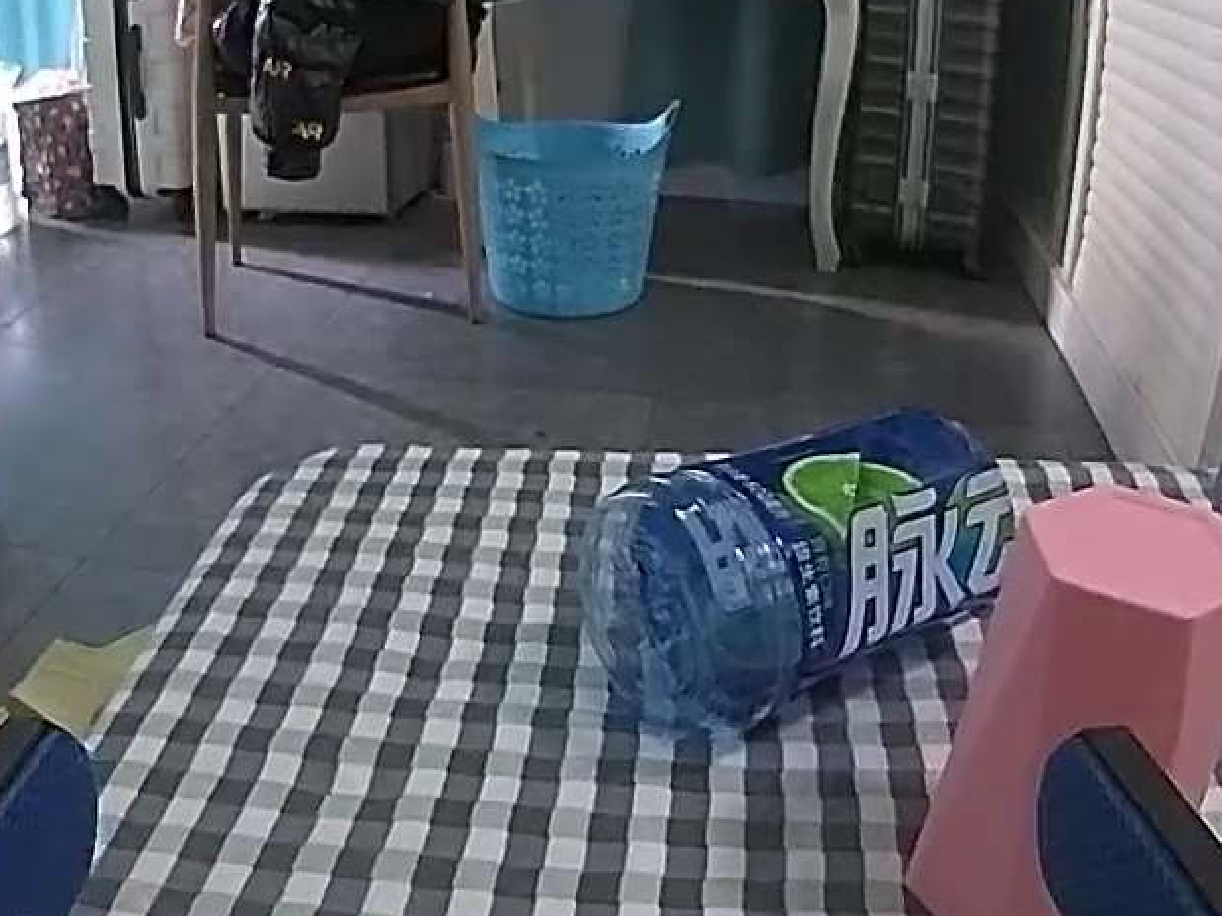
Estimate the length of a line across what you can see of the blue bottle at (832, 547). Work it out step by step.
Actual span ≈ 12.5 cm
Edge pixels: (588, 646), (1004, 479)
Span in pixels = sqrt((1004 - 588)^2 + (646 - 479)^2) = 448 px
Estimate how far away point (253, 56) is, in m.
1.713
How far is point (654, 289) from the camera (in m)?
2.246
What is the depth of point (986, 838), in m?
0.236
